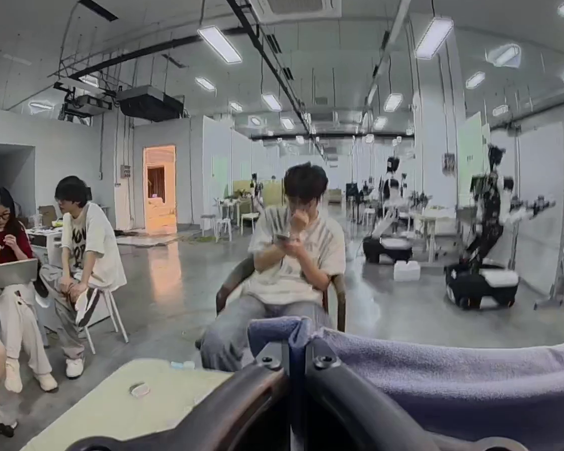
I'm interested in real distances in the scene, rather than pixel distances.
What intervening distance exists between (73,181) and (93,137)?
21.364 feet

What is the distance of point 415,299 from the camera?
2.635m

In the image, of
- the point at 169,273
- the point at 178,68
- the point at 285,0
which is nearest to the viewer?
the point at 285,0

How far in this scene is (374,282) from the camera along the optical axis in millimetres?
3282

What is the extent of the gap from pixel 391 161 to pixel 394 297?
2106 mm

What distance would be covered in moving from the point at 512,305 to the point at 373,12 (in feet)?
20.075

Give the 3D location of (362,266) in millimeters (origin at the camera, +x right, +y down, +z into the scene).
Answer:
(1147, 584, 3947)

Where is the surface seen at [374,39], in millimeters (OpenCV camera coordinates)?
(2227, -4607, 5813)

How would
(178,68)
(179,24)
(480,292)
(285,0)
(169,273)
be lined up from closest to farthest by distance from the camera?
(480,292) < (285,0) < (169,273) < (179,24) < (178,68)

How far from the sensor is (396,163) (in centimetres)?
388.9

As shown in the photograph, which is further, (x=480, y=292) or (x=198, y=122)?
(x=198, y=122)

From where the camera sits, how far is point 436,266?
355.9 centimetres

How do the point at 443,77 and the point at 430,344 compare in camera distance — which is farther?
the point at 443,77

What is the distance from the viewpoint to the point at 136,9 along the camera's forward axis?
176.83 inches

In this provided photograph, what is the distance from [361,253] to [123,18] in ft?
23.536

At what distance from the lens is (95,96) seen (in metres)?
5.837

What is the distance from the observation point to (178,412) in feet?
2.294

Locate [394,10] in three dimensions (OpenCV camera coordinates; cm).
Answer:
(234.5, -460.4, 463.1)

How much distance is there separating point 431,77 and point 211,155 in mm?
5646

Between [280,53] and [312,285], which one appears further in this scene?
[280,53]

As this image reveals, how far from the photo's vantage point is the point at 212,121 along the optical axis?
7.099 meters

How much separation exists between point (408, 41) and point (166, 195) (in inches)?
283.36

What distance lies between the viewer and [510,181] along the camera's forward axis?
1.923m
